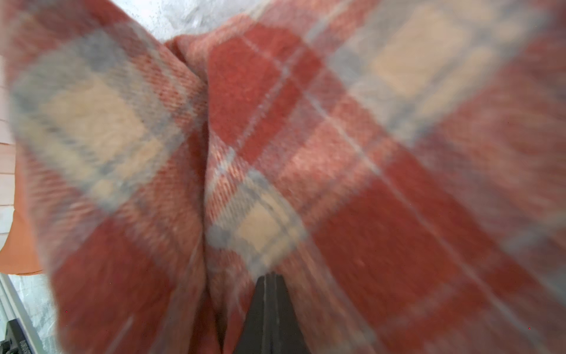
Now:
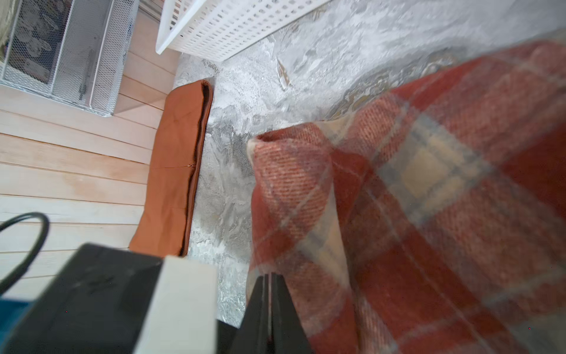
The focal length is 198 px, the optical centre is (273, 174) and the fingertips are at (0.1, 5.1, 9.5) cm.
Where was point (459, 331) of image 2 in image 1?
[468, 299]
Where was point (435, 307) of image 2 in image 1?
[434, 269]
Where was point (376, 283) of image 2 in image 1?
[342, 242]
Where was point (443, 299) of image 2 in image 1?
[445, 251]
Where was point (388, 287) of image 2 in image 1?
[362, 248]
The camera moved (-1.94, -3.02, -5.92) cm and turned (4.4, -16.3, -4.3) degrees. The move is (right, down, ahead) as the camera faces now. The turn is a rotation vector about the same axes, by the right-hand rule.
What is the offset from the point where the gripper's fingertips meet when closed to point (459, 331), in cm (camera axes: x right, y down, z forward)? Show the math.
Same point in image 1: (468, 299)
Lens distortion: small
With the camera's turn undone = (468, 299) rotated by (-4.4, 16.3, 4.3) degrees = (635, 415)
Disparity in x = 635 − 459 = 176 px
Pixels from centre = 635 − 273 = 362 px
Depth = (focal length × move right − pixels from centre × move ahead) ÷ disparity = (198 × (-1.94) − 362 × (-5.92)) ÷ 176 = (-384.12 − (-2143.04)) ÷ 176 = 1758.92 ÷ 176 = 10.0 cm
Right of the camera ≈ 9.4 cm
Down from the camera ≈ 7.4 cm
Offset = (right, down, depth) − fingertips = (9.4, 7.4, 10.0) − (0.1, 5.1, 9.5) = (9.3, 2.3, 0.5) cm
Between the fingers? no
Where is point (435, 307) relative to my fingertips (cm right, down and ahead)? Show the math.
Same point in image 1: (434, 269)
Lens distortion: small
With the camera's turn undone = (434, 269) rotated by (-4.4, 16.3, 4.3) degrees = (562, 349)
Disparity in x = 562 − 435 = 127 px
Pixels from centre = 562 − 273 = 289 px
Depth = (focal length × move right − pixels from centre × move ahead) ÷ disparity = (198 × (-1.94) − 289 × (-5.92)) ÷ 127 = (-384.12 − (-1710.88)) ÷ 127 = 1326.76 ÷ 127 = 10.4 cm
Right of the camera ≈ 8.5 cm
Down from the camera ≈ 6.5 cm
Offset = (right, down, depth) − fingertips = (8.5, 6.5, 10.4) − (0.1, 5.1, 9.5) = (8.4, 1.4, 0.9) cm
Between the fingers? no
